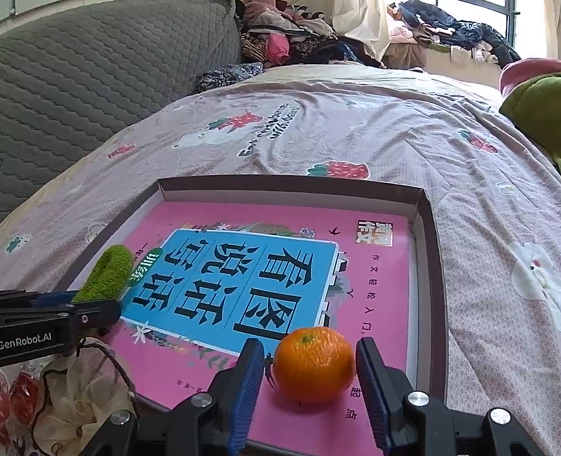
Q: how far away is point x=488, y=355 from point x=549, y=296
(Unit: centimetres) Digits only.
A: 9.2
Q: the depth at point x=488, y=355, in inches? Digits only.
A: 4.9
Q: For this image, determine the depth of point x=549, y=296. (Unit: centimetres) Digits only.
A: 14.2
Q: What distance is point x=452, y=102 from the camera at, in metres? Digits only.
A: 0.570
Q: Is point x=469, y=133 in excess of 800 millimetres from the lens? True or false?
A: false
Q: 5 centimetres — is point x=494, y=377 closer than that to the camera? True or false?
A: false
